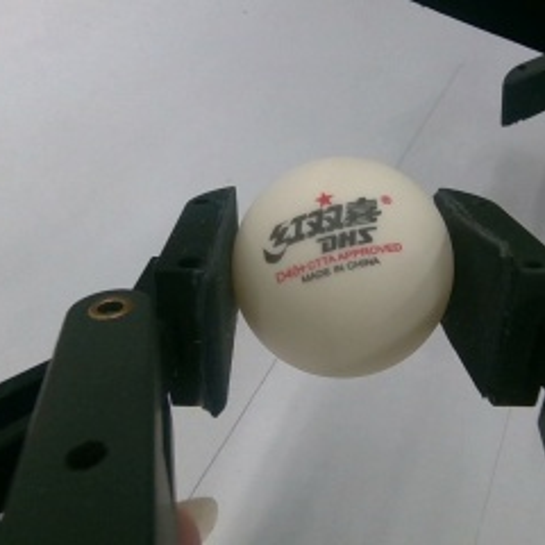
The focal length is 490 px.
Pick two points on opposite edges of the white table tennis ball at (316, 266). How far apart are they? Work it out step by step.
True size ≈ 4.0 cm
Edges: (235, 266), (450, 266)
Apparent size = 450 - 235 = 215 px
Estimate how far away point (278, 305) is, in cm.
8.6
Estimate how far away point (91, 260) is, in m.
0.206
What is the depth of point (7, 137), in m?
0.240
